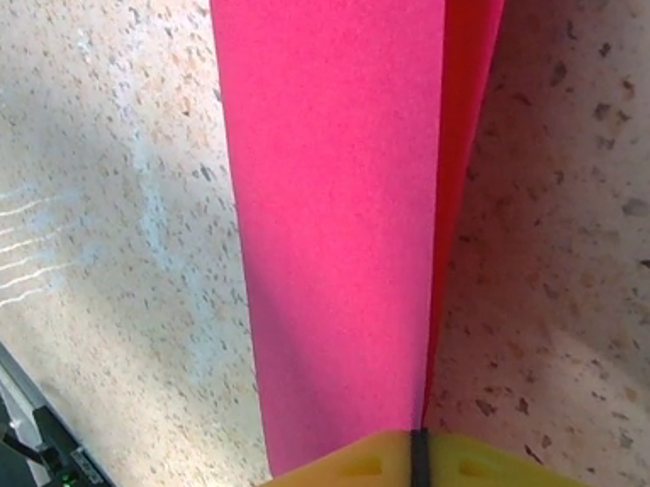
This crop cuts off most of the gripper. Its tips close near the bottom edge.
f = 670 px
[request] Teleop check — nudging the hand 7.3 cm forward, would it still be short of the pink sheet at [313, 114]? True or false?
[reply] false
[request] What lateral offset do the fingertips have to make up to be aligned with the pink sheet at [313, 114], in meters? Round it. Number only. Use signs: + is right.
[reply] -0.02
